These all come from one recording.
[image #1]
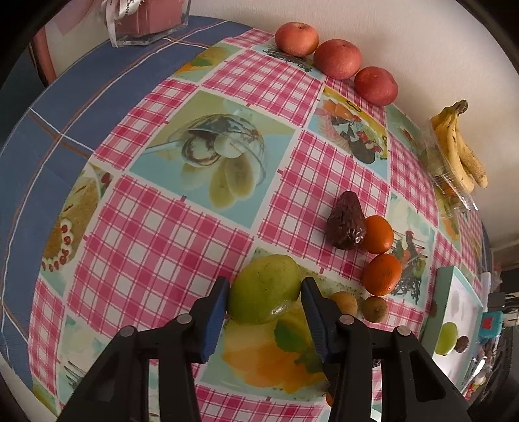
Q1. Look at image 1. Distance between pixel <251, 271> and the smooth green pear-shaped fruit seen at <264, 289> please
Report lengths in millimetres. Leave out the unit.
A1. 12

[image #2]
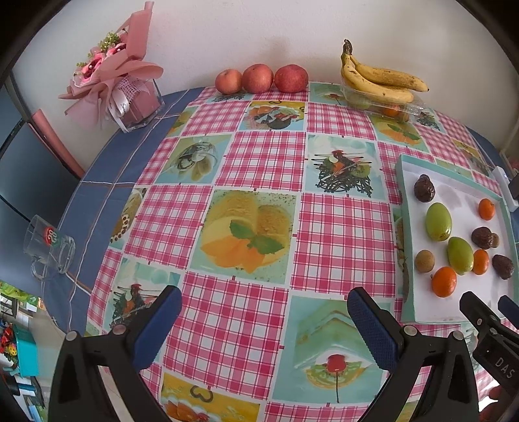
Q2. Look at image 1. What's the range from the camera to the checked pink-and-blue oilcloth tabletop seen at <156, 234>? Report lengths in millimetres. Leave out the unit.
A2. 127

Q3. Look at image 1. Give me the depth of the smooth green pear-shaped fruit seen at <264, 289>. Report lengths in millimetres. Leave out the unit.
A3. 98

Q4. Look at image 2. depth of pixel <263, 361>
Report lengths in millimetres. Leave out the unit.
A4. 164

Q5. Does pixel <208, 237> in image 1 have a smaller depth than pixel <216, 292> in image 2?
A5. yes

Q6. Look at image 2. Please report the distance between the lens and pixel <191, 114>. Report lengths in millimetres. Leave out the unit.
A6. 375

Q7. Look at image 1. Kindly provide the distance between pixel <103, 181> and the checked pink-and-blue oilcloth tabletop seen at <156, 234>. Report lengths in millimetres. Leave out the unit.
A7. 71

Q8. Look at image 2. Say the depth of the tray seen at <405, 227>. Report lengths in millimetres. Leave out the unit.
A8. 191

